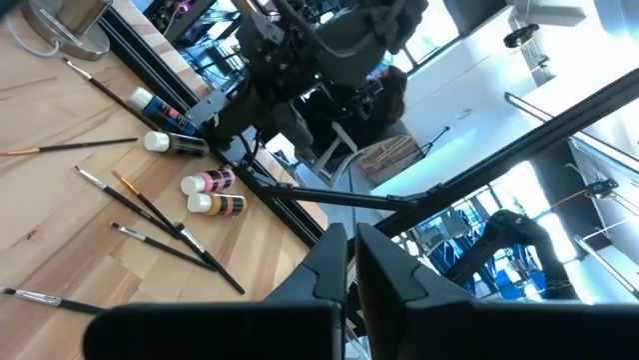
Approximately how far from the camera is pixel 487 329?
0.121 feet

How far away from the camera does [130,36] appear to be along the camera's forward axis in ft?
1.80

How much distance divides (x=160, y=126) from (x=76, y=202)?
0.662 ft

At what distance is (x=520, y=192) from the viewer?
4.73 meters

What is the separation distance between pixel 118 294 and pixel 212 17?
2425 mm

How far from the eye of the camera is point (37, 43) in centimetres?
39.6

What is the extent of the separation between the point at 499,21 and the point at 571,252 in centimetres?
347.7

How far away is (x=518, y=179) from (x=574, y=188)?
778mm

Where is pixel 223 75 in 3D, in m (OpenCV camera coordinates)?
(-0.839, -0.917, 2.748)

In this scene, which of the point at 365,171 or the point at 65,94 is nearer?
the point at 65,94

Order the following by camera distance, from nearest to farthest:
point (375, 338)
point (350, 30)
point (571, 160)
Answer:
point (375, 338) → point (350, 30) → point (571, 160)

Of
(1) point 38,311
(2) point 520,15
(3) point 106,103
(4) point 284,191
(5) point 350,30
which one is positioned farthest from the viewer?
(2) point 520,15

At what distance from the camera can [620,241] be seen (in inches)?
173.70

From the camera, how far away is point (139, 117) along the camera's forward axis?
475 millimetres

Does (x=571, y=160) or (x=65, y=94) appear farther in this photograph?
(x=571, y=160)

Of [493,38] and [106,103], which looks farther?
[493,38]

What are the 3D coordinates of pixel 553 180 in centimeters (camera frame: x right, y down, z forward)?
(338.9, -4.0, 467.8)

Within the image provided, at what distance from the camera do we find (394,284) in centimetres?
6.7

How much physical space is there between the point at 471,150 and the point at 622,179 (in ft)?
6.15

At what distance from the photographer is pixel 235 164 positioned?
0.59 metres

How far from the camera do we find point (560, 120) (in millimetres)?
556

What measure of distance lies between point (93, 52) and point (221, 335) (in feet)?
1.82

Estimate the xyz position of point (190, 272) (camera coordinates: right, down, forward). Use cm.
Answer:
(-16.2, 11.0, 39.8)
